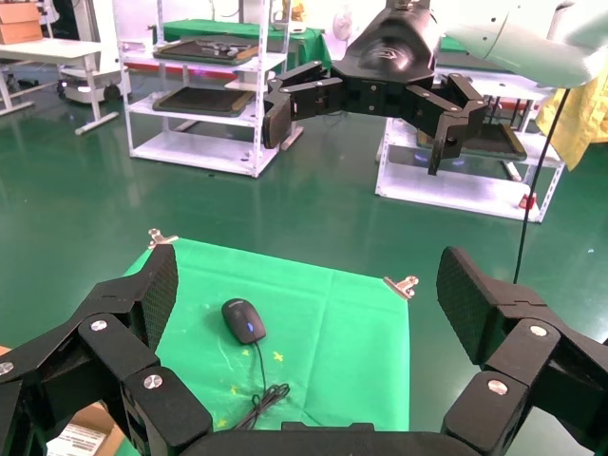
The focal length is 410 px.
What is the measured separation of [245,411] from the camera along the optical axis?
62.2 cm

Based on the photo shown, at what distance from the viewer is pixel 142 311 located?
0.116 meters

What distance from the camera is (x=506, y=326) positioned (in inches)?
4.59

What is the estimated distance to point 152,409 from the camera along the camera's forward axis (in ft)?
0.255

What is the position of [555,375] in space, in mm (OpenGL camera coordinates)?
(61, -36, -103)

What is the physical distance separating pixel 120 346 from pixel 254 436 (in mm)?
43

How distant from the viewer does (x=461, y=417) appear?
0.078 metres

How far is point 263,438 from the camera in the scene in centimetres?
7.1

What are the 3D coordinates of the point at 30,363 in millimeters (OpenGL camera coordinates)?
(-62, -31, -90)

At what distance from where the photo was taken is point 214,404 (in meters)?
0.632

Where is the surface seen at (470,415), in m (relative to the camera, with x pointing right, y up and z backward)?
(0.031, -0.036, -0.079)

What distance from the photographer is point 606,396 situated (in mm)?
96

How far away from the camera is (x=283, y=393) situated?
2.136ft
